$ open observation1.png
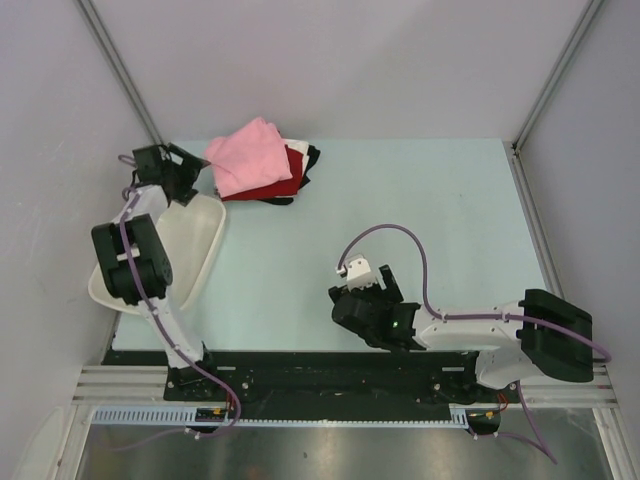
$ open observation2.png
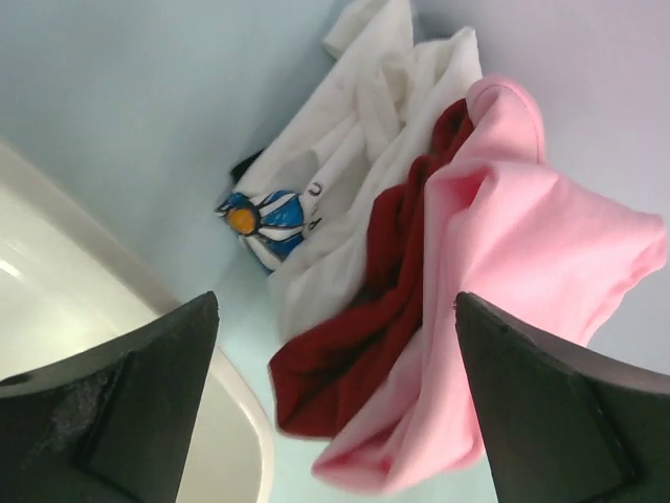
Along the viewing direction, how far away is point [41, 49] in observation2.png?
15.7 cm.
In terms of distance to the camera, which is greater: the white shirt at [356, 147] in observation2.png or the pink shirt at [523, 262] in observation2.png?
The white shirt.
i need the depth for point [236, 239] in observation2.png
23.8 cm.
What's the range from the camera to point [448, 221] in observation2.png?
16.5 cm.
